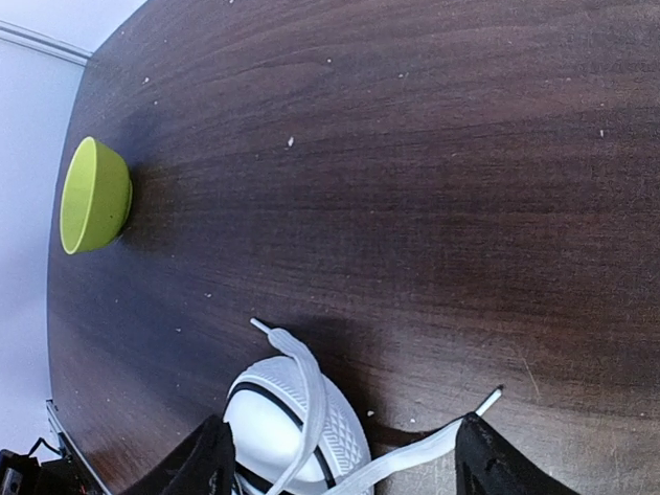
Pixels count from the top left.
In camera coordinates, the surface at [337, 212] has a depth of 6.9 inches.
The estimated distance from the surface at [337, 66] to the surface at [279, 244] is 4.2 inches.
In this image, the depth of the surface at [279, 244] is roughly 7.7 inches.
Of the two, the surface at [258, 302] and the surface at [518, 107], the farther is the surface at [258, 302].
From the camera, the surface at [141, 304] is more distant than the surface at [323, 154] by 3.8 inches.
